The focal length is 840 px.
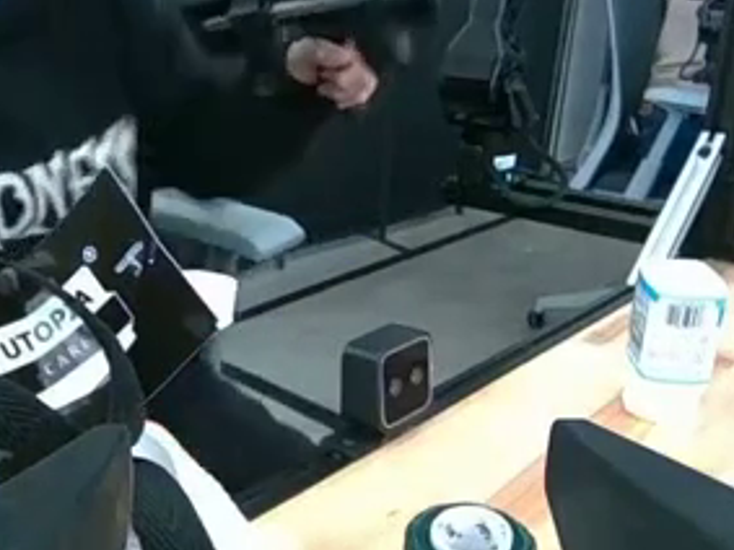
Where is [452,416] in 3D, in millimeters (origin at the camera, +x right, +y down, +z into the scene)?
(48, 81, 484)

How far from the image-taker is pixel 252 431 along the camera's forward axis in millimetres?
463

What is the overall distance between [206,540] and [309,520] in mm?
229

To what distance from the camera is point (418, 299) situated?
9.483 ft

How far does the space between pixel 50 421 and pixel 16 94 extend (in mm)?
474

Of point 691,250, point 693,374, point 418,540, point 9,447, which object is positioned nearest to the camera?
point 9,447

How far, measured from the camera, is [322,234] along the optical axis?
3.40 meters

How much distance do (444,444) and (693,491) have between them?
0.38 m

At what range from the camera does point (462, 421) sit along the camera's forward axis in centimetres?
47.8

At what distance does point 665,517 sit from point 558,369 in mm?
478

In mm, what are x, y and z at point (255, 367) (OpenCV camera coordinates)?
(-321, 263, 2363)

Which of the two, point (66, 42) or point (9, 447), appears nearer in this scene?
point (9, 447)

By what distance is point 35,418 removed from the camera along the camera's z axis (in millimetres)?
156

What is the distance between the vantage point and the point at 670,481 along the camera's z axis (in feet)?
0.29

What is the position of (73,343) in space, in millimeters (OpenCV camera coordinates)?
(-65, 15, 180)

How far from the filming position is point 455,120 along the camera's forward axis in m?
0.93

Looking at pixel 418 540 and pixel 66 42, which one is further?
pixel 66 42

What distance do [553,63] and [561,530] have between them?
4.34 metres

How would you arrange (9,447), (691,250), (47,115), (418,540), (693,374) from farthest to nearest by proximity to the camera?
1. (691,250)
2. (47,115)
3. (693,374)
4. (418,540)
5. (9,447)

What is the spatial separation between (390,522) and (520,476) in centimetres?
7.9

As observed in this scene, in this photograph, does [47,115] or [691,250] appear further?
[691,250]

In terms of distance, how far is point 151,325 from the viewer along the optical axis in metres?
0.18

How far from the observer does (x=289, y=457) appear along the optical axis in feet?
1.43
